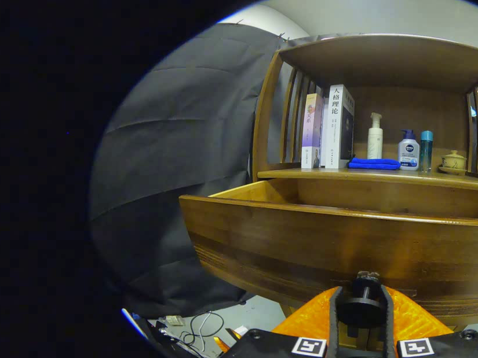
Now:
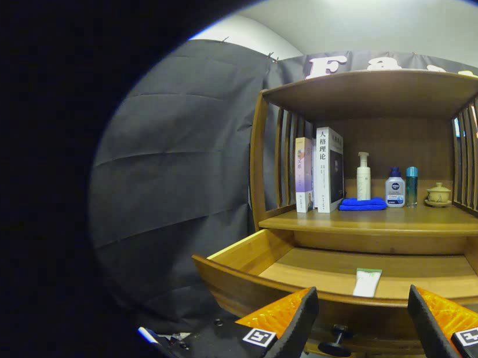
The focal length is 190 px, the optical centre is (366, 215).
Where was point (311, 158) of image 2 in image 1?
[321, 114]
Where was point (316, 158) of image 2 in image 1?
[327, 114]
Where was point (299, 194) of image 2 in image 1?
[306, 148]
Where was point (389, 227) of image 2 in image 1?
[404, 177]
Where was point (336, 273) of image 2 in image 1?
hidden
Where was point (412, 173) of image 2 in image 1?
[427, 137]
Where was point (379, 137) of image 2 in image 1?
[392, 105]
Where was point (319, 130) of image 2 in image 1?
[333, 87]
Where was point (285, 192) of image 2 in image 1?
[290, 149]
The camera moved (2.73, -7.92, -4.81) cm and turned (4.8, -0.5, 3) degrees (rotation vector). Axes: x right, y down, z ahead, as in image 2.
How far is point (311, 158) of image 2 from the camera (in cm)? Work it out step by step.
In image 1: (321, 114)
Lens distortion: too large to triangulate
Estimated depth ≈ 51.5 cm
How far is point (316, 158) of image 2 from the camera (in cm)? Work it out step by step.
In image 1: (327, 114)
Lens distortion: too large to triangulate
Estimated depth ≈ 49.4 cm
